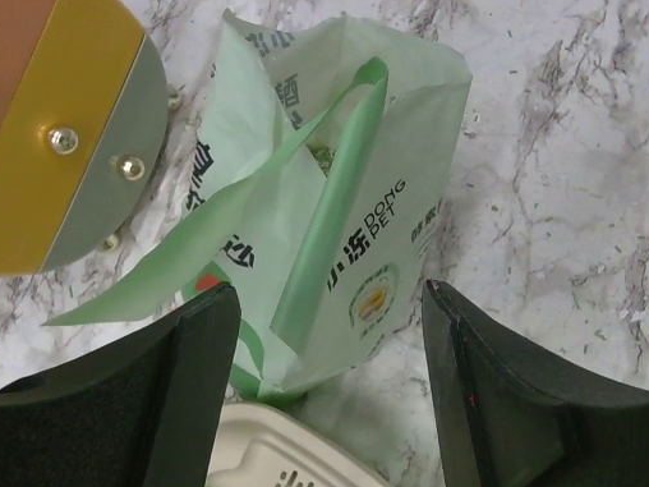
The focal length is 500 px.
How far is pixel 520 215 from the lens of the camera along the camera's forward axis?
1.334 ft

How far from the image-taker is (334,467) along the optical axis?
1.135ft

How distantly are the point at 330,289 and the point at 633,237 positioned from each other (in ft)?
0.942

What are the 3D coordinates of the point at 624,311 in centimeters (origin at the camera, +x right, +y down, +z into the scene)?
(23.5, 5.3, 37.8)

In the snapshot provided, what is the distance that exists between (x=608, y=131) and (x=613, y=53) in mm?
68

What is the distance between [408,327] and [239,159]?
0.231 m

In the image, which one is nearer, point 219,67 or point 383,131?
point 383,131

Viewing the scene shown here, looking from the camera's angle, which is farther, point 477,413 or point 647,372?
point 647,372

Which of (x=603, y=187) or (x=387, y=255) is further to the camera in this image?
(x=603, y=187)

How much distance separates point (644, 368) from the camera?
1.215 ft

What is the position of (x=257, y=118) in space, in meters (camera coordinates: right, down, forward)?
(-0.032, -0.060, 0.242)

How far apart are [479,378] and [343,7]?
45.8cm

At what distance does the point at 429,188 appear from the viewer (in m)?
0.268

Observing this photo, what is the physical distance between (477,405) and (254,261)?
0.211 metres

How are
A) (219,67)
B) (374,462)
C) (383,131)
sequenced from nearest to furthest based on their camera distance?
(383,131)
(219,67)
(374,462)

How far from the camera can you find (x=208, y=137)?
10.51 inches

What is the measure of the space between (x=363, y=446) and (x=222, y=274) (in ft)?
0.690

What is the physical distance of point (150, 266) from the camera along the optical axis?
8.85 inches

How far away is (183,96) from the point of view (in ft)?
1.669

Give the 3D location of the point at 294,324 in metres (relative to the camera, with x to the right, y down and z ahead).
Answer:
(-0.009, 0.025, 0.157)

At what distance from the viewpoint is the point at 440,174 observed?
0.267 meters

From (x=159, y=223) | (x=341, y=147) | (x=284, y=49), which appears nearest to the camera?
(x=341, y=147)

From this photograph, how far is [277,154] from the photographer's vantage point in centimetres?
20.4
